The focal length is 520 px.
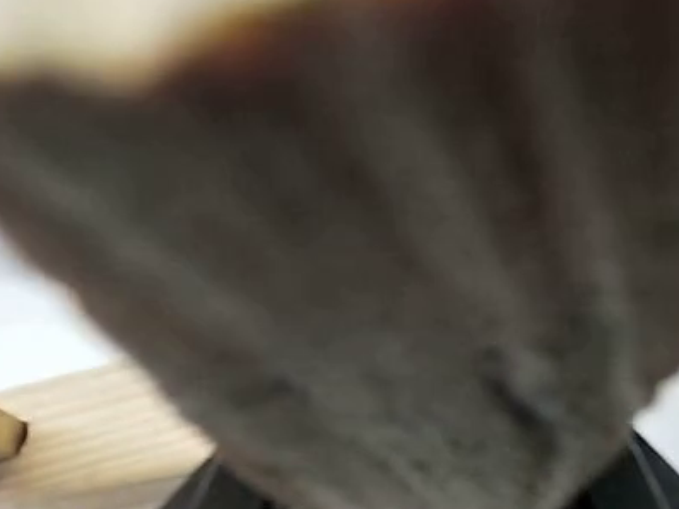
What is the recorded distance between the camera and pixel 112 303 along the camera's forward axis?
4.6 cm

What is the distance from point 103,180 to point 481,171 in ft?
0.089

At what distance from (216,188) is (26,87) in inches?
0.50

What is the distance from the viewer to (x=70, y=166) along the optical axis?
4.0cm

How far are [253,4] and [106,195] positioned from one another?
17 millimetres

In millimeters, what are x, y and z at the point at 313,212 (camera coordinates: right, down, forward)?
(-2, -3, 41)

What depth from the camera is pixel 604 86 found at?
0.117 feet

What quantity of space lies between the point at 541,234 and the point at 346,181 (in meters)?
0.016

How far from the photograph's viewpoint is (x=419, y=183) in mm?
39

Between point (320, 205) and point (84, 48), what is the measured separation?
0.018 meters

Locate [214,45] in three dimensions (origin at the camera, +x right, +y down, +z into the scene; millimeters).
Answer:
(-8, -13, 36)

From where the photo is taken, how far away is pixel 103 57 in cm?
3.7

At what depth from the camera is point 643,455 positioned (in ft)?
0.199

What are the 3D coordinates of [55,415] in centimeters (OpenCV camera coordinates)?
(-6.9, 4.0, 12.9)

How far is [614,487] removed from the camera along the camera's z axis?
0.057m

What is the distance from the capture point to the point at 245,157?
1.53 inches

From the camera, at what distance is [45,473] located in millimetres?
120
